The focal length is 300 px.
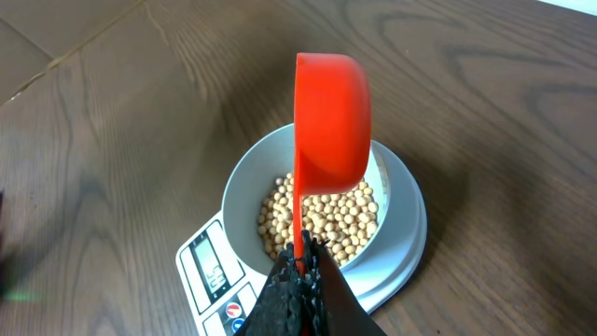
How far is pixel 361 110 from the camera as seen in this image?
0.339 ft

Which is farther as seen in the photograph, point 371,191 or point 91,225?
point 91,225

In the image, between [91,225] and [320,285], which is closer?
[320,285]

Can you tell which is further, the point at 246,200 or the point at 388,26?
the point at 388,26

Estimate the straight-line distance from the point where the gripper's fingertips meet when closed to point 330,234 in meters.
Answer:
0.126

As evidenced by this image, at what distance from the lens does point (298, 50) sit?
0.426 metres

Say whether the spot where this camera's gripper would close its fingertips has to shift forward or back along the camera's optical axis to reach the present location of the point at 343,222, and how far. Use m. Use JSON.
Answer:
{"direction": "forward", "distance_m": 0.126}

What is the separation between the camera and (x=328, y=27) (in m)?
0.429

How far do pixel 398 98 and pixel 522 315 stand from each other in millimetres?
215

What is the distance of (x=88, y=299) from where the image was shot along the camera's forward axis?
1.097 ft

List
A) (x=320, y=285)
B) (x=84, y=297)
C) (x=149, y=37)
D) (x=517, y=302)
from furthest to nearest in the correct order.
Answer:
(x=149, y=37), (x=84, y=297), (x=517, y=302), (x=320, y=285)

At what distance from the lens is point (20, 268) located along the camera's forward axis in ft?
1.322

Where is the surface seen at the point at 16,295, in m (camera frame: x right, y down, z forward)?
(-0.352, 0.163, 0.379)

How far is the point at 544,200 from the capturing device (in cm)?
22.6

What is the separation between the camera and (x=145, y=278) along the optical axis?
32.0 cm

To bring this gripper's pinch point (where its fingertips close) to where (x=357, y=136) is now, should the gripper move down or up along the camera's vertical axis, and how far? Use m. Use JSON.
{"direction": "up", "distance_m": 0.045}

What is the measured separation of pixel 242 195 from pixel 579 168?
0.259 meters

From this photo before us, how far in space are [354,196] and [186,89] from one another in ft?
1.183

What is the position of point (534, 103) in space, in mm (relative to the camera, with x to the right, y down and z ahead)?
(213, -57, 267)

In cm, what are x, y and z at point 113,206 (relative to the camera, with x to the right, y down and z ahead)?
(-24.1, 5.3, 39.8)

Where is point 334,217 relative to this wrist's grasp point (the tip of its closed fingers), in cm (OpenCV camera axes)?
(2.9, 0.3, 13.0)

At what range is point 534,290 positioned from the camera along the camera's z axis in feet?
0.660

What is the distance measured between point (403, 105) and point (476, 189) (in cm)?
11.2

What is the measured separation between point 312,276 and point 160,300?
11.07 inches

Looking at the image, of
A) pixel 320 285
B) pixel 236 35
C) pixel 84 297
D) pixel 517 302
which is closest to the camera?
pixel 320 285

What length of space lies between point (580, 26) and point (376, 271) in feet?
1.020

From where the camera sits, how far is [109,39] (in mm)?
713
